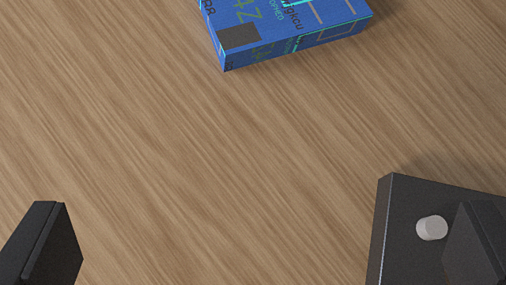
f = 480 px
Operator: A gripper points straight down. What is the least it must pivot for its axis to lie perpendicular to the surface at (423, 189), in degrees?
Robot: 0 deg
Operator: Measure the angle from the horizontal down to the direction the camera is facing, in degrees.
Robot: 73 deg
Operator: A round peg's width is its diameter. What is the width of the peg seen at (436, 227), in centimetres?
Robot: 1.1 cm
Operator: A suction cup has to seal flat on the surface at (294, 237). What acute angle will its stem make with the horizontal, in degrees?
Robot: 90 deg
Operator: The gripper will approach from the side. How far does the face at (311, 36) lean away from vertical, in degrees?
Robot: 0 deg
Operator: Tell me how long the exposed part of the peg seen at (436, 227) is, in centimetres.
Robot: 1.0 cm
